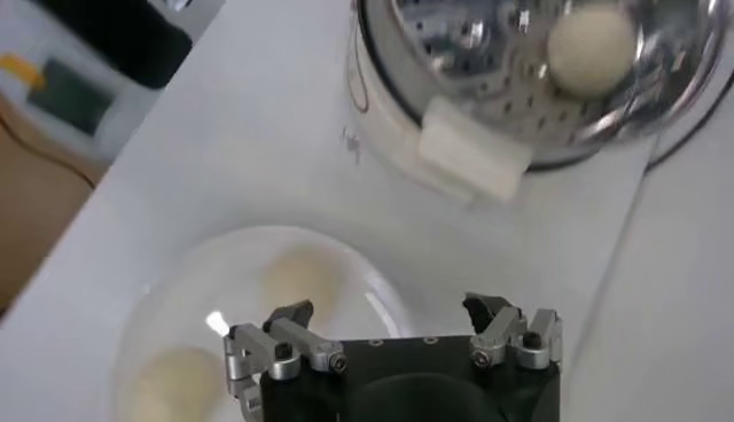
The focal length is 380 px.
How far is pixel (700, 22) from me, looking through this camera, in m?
around 0.315 meters

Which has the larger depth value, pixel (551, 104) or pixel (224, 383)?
pixel (224, 383)

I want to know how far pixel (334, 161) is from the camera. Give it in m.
around 0.454 meters

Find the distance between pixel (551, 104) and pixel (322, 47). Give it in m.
around 0.276 meters

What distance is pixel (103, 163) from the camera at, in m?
around 0.904 meters

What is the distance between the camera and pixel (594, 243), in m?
around 0.512 meters

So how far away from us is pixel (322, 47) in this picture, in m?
around 0.466 meters

